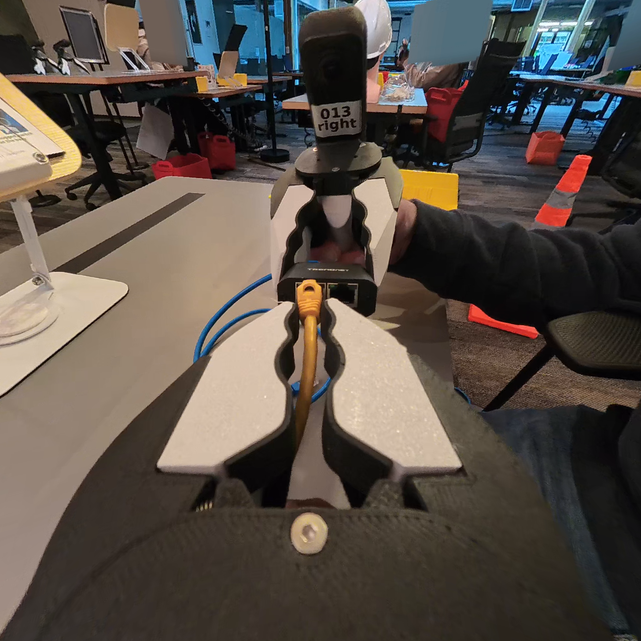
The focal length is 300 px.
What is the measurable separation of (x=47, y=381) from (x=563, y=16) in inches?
331.52

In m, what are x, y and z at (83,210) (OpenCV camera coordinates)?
(-1.986, -0.914, 2.440)

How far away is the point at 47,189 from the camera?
281.7cm

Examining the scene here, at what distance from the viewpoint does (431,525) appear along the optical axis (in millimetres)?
50

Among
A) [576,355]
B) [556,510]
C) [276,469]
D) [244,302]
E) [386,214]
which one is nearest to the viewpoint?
[276,469]

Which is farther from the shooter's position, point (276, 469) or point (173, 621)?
point (276, 469)

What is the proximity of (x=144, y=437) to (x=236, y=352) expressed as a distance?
0.116 feet

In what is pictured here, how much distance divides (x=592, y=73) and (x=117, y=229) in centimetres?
639.0

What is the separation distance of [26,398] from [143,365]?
0.111 metres

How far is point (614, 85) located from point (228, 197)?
13.883 feet

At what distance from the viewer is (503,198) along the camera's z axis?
2864 mm

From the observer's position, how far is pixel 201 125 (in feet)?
10.579

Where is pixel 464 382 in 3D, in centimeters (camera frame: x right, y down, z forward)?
(57.9, 25.3, 119.8)

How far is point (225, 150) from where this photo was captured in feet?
10.565

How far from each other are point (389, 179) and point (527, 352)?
143.5 centimetres

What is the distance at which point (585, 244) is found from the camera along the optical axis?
32.8 centimetres

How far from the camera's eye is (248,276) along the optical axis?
47.0cm

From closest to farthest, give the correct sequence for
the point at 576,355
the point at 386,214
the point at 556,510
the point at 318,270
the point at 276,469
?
1. the point at 276,469
2. the point at 318,270
3. the point at 386,214
4. the point at 556,510
5. the point at 576,355

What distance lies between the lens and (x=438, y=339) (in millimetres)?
373

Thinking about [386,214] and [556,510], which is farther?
[556,510]

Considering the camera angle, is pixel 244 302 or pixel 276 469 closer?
pixel 276 469

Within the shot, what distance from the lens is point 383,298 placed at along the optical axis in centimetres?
43.6

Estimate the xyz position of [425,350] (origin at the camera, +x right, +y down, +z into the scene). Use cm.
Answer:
(12.6, 3.7, 35.8)
